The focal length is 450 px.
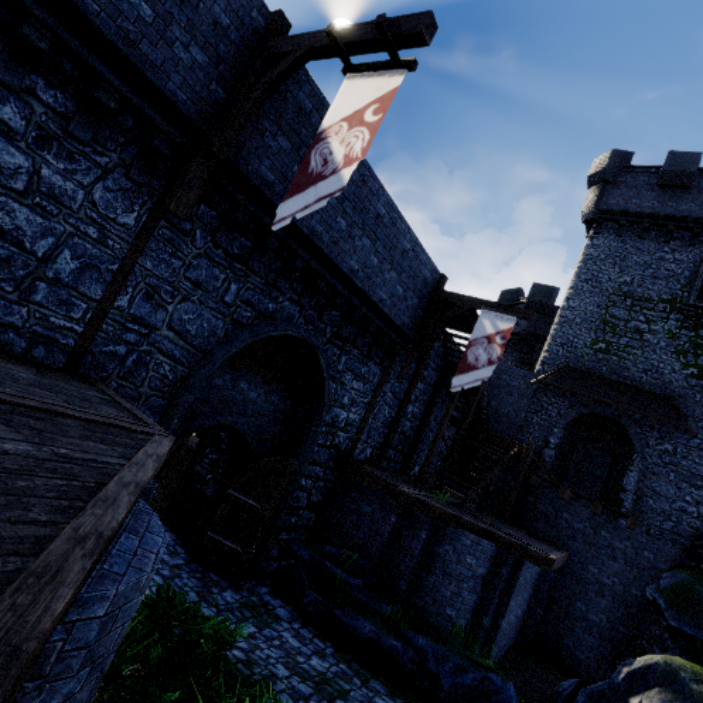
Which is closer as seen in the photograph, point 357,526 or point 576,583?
point 357,526

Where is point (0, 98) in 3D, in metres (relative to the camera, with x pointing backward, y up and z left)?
(-5.30, 3.23, 4.47)

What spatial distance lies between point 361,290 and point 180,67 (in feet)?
22.5

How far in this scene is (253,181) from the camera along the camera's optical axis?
8190 millimetres

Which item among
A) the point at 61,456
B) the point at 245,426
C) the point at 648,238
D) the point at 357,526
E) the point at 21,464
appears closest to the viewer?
the point at 21,464

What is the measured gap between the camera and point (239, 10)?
695 centimetres

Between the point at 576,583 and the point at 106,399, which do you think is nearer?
the point at 106,399

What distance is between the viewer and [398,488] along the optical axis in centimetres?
1334

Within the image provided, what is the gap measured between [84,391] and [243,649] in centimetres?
647

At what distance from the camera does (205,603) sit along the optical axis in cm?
1066

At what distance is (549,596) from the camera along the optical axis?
20.2 metres

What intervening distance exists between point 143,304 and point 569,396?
803 inches

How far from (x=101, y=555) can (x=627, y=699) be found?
14.9 m

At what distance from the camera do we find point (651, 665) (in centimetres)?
1286

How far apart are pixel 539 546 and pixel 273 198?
14607mm

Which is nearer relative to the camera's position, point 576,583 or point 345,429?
point 345,429

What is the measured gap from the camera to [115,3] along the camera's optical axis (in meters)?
5.55

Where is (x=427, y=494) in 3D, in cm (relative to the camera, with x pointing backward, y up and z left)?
(-1539, -464, -246)

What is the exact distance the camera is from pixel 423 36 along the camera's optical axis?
18.5ft

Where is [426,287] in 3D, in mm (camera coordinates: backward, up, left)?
(-15205, 2170, -2464)

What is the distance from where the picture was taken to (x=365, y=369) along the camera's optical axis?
14.6 metres

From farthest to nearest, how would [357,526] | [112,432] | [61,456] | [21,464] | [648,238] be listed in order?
[648,238] > [357,526] > [112,432] > [61,456] > [21,464]

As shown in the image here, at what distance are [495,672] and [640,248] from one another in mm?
20317
